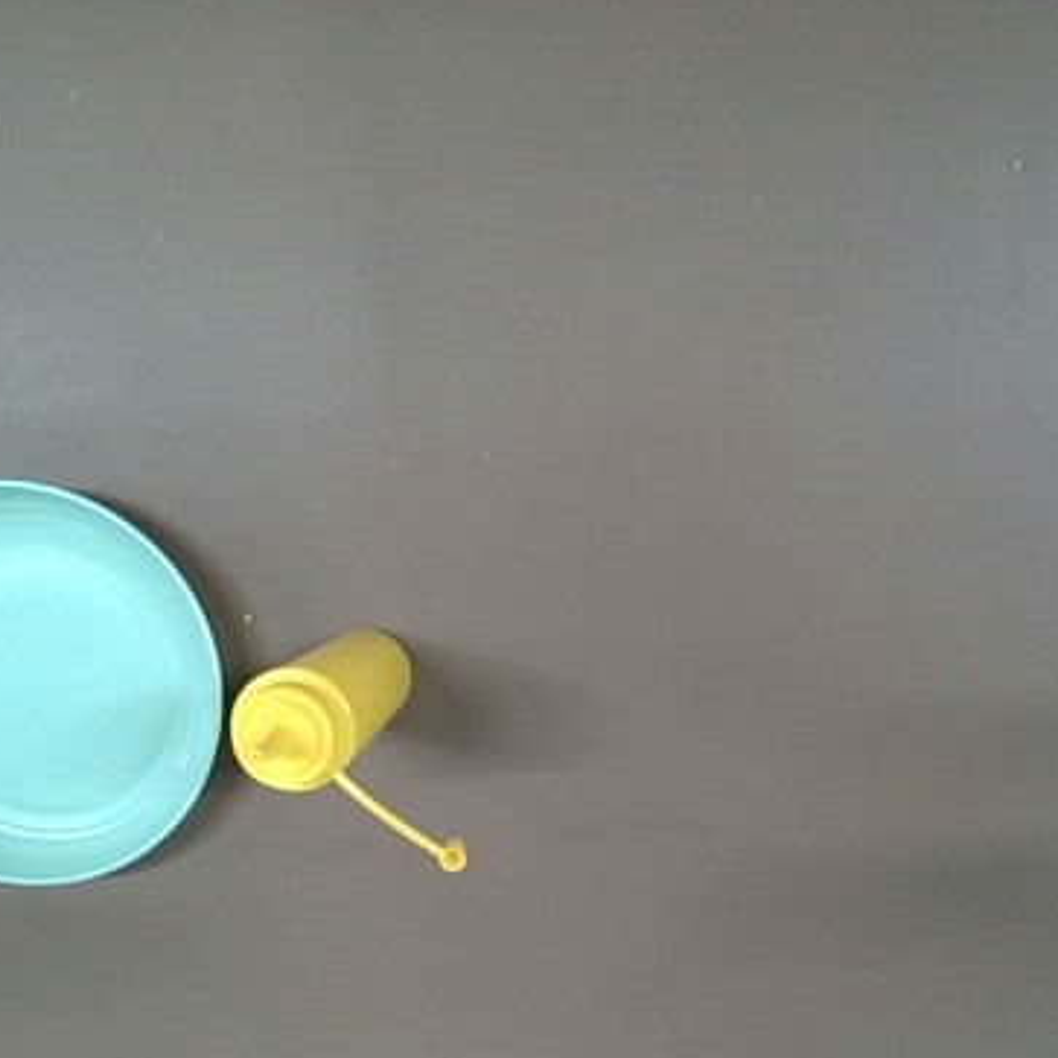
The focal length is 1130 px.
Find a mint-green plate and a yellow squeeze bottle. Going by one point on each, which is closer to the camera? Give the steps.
Mint-green plate: at (18, 671), depth ≈ 55.8 cm
Yellow squeeze bottle: at (310, 712), depth ≈ 40.8 cm
Comparison: 40.8 < 55.8
Closer to the camera: yellow squeeze bottle
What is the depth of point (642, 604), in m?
0.55
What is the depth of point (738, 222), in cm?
51.4
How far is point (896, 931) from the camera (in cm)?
57.7
